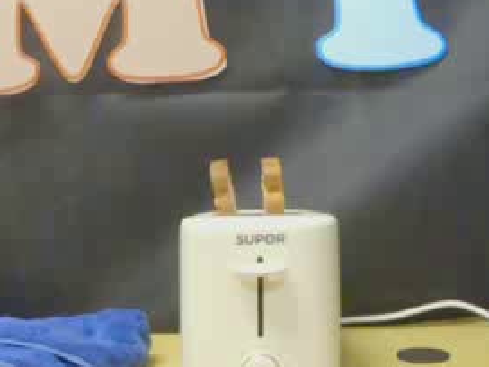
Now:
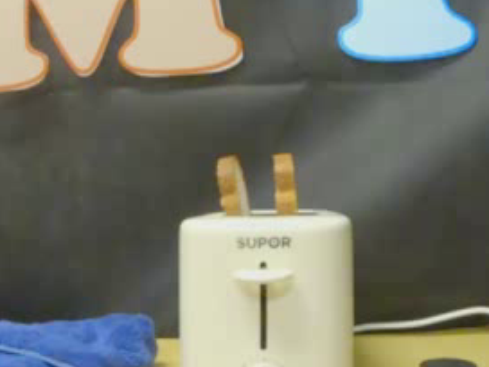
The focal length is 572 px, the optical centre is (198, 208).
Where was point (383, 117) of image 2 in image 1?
[358, 123]
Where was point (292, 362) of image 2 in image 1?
[287, 349]
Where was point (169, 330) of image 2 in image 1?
[166, 323]
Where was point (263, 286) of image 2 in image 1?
[260, 279]
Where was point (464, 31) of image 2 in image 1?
[436, 42]
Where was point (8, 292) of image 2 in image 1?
out of view
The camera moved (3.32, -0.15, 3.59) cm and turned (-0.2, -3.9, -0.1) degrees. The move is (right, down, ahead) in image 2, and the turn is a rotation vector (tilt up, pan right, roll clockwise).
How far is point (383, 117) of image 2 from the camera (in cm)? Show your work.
Same point in image 1: (358, 123)
Lens distortion: too large to triangulate
Estimated depth ≈ 71.0 cm
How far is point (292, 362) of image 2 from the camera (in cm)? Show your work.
Same point in image 1: (287, 349)
Lens distortion: too large to triangulate
Estimated depth ≈ 41.5 cm
